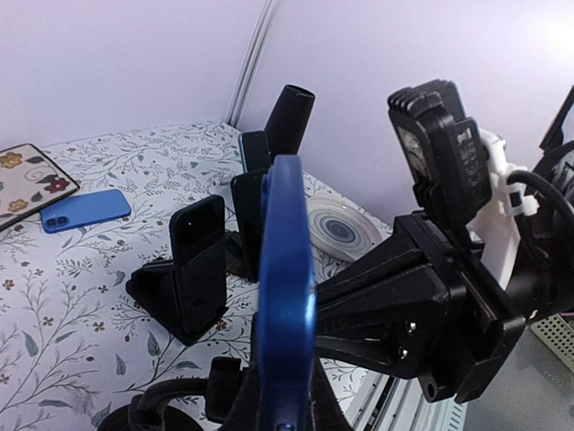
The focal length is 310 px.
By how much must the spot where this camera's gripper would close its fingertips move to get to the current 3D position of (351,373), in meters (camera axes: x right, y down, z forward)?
(0.086, 0.157, 0.255)

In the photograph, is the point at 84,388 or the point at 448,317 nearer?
the point at 448,317

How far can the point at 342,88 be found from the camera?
0.744m

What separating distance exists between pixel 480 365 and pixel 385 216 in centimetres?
70.5

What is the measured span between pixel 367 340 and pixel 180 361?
23.1 centimetres

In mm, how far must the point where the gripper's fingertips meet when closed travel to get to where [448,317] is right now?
74

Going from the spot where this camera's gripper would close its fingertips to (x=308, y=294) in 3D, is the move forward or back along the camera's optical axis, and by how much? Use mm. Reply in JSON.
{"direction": "back", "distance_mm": 38}

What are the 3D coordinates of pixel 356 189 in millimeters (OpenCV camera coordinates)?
(194, -60, 805)

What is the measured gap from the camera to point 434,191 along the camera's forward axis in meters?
0.102

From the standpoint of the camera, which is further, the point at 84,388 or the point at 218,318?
the point at 218,318

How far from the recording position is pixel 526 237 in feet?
0.329

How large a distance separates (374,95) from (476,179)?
26.93 inches

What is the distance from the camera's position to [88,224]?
0.392 metres

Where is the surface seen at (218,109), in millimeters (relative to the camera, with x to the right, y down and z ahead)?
(-201, -312, 887)

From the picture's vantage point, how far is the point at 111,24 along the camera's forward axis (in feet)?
1.545

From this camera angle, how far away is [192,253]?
0.276m

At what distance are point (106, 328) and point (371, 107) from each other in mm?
715

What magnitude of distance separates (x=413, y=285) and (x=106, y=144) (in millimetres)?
671

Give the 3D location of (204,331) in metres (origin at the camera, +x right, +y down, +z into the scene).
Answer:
(-0.092, 0.140, 0.329)

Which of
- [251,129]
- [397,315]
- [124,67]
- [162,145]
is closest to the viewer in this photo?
[397,315]

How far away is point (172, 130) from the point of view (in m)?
0.751

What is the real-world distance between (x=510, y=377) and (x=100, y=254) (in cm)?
72.8

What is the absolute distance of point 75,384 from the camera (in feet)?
0.718

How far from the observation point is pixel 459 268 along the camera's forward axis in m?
0.125

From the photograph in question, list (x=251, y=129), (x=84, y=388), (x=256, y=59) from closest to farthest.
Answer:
(x=84, y=388)
(x=256, y=59)
(x=251, y=129)

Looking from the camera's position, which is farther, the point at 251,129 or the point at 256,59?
the point at 251,129

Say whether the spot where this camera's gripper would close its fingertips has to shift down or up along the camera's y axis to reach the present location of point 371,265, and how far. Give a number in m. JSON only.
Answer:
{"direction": "up", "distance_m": 0.025}
